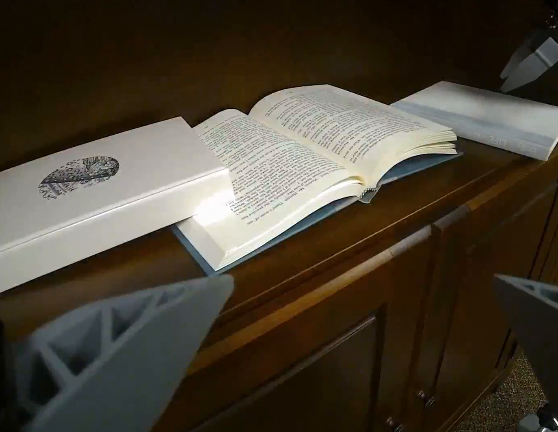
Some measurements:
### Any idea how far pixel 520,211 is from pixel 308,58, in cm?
Just about 37.5 cm.

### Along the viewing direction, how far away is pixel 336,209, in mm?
It's 366 mm away.

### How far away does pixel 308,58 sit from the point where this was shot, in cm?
I'd say 55.5 cm.

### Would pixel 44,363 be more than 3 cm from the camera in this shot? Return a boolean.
true

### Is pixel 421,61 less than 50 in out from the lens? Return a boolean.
true

